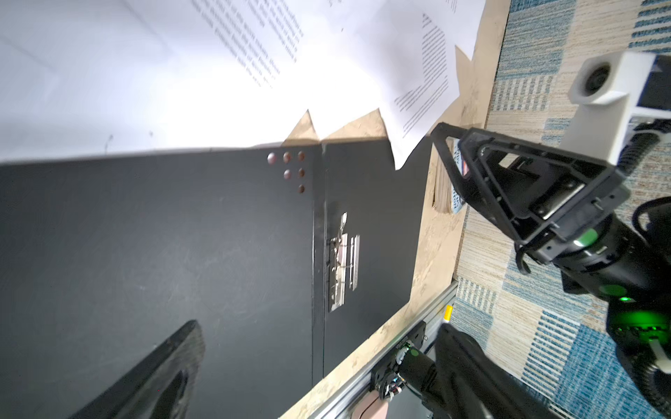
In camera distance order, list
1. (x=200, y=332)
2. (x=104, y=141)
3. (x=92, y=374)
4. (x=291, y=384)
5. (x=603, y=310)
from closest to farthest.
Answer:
1. (x=200, y=332)
2. (x=104, y=141)
3. (x=92, y=374)
4. (x=291, y=384)
5. (x=603, y=310)

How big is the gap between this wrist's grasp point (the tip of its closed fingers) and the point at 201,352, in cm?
5.0

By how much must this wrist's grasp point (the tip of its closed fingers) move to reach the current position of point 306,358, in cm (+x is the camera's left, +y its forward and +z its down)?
(2.3, 19.7, 12.9)

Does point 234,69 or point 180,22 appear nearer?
point 180,22

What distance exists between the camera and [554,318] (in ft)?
1.819

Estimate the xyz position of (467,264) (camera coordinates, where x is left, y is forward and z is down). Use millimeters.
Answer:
(-409, 675, 165)

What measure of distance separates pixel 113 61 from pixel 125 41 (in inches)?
0.49

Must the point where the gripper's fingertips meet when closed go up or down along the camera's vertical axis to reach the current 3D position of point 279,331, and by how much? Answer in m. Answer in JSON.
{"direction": "down", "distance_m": 0.077}

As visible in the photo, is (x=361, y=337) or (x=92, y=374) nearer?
(x=92, y=374)

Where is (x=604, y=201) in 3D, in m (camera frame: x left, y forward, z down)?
(-0.188, 0.158, -0.001)

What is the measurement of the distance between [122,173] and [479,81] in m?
0.573

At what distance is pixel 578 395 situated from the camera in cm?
54.6

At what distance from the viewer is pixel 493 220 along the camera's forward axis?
8.19 inches

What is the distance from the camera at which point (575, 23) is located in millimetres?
473

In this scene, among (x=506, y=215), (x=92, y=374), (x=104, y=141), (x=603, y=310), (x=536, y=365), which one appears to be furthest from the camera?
(x=536, y=365)

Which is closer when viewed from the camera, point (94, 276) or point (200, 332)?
point (200, 332)

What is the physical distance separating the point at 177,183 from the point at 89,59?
0.070 metres

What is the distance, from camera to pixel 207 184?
16.8 cm

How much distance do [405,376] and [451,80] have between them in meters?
0.499

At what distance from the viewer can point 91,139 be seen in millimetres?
126

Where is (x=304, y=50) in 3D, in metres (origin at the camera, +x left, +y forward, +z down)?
(0.018, 0.195, -0.119)

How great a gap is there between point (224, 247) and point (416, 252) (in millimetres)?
356

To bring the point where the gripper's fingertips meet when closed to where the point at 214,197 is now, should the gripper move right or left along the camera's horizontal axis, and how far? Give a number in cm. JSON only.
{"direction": "left", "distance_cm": 8.2}

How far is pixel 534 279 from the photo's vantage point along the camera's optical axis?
1.874 feet

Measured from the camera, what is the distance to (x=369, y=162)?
281mm

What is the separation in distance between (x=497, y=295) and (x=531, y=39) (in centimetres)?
58.6

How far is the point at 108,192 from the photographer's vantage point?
0.441 feet
